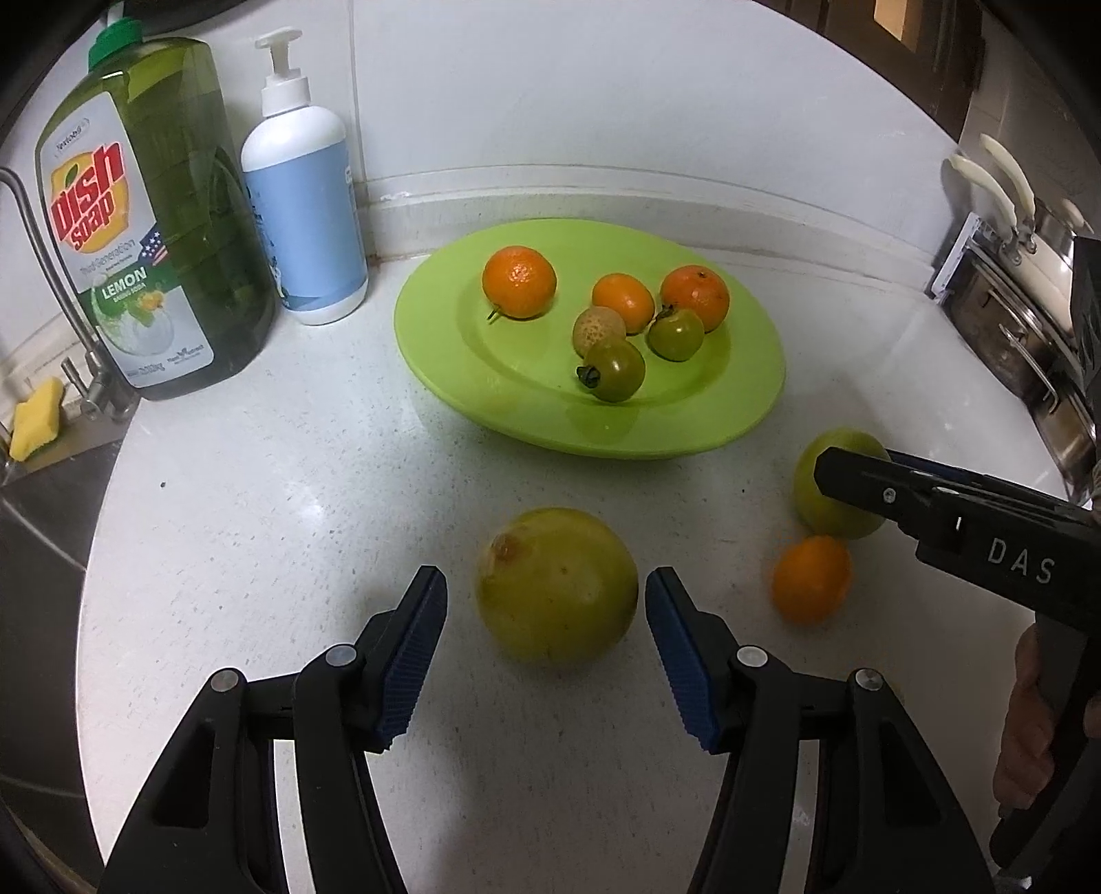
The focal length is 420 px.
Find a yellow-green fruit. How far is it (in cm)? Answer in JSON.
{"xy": [558, 585], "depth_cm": 10.3}
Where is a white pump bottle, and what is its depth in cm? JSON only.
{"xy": [303, 207], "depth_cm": 16.1}
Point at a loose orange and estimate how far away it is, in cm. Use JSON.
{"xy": [810, 580], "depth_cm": 12.7}
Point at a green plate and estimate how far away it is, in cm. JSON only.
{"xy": [744, 420], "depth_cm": 17.8}
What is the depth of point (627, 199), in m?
0.28
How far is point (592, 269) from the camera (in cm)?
26.4
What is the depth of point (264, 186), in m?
0.14
